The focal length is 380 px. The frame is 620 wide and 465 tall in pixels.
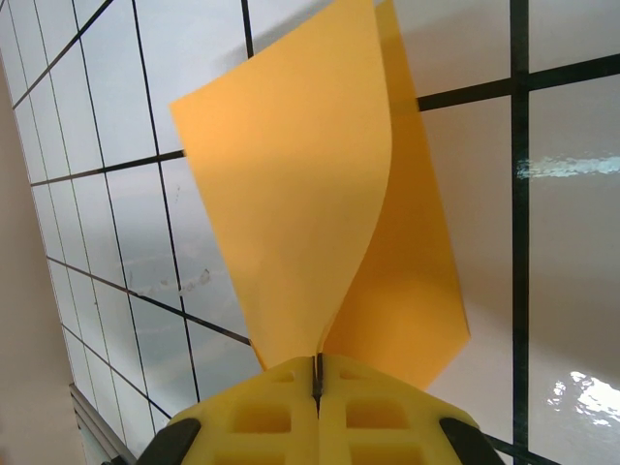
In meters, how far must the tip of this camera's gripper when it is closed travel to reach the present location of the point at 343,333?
0.04

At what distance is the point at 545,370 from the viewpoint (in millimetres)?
99

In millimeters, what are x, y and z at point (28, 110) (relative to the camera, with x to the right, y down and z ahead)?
(-328, -147, 442)

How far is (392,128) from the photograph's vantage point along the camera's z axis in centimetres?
11.1

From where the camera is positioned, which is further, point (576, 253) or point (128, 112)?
point (128, 112)

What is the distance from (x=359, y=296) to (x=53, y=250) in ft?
1.66

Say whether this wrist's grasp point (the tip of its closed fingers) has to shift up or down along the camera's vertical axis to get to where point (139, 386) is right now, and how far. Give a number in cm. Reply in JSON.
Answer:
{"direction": "down", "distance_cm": 10.2}

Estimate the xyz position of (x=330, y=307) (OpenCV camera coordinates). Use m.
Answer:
(0.007, 0.025, 0.135)

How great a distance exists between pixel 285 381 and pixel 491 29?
0.10 metres

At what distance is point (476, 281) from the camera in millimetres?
107

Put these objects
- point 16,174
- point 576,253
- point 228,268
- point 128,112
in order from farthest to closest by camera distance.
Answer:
point 16,174 > point 128,112 > point 228,268 > point 576,253

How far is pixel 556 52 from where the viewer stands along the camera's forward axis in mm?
84

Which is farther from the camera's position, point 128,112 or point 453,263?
point 128,112

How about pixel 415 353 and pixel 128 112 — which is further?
pixel 128 112

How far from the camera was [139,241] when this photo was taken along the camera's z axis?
280 mm

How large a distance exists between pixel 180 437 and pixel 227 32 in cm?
15.9

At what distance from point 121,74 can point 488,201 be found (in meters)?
0.24

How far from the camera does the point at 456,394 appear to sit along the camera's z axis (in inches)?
4.68

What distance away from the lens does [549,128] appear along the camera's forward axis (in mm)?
88

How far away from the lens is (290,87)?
130 mm

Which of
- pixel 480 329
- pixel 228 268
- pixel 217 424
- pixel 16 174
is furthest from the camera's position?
pixel 16 174

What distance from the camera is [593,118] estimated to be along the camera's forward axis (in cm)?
8.2

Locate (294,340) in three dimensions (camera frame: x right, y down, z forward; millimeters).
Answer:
(-6, 42, 155)

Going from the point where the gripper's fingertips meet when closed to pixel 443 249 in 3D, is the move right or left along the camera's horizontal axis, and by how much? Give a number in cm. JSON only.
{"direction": "right", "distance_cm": 3.6}

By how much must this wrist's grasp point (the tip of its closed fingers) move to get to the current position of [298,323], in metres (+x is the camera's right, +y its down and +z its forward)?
(-0.006, -0.001, 0.057)

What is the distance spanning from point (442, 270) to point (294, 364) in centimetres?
5.3
